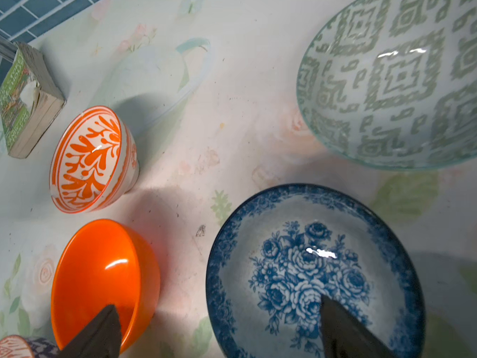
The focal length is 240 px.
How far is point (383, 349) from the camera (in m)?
0.07
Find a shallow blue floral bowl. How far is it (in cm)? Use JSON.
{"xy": [301, 244], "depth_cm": 18.3}
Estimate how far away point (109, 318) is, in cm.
8.7
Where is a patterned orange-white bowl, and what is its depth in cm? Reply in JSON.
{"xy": [94, 163], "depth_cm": 29.0}
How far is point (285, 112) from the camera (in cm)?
23.1
